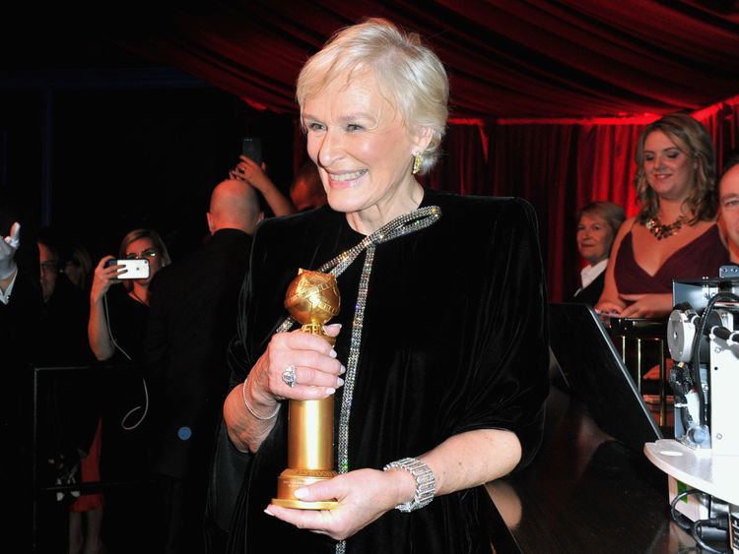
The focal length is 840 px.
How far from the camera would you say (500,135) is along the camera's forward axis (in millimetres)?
6887

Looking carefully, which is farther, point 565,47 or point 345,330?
point 565,47

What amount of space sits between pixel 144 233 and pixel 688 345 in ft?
13.2

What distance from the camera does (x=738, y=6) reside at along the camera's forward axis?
10.8ft

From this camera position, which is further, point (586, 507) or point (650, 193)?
point (650, 193)

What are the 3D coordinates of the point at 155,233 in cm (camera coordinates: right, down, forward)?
(-126, -25, 495)

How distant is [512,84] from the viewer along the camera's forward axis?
559 centimetres

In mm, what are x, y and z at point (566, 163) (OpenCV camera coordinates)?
(1562, -900, 6707)

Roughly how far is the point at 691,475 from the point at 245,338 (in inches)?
27.2

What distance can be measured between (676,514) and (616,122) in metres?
5.58

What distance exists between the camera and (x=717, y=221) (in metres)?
3.01

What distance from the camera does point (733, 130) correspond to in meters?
4.75

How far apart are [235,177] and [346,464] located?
10.8 feet

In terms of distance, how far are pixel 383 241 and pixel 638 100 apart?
464cm

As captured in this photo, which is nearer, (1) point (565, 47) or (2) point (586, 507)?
(2) point (586, 507)

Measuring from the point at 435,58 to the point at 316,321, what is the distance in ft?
1.57

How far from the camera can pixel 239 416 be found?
1.24m

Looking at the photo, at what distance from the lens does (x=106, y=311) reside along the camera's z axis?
4473 millimetres

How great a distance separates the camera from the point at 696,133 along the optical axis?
116 inches

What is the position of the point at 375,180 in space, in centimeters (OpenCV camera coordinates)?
(1, -14, 122)

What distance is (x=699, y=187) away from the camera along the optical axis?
2977mm

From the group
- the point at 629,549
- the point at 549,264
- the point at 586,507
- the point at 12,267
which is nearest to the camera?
the point at 629,549

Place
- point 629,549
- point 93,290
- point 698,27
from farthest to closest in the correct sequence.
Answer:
point 93,290 → point 698,27 → point 629,549
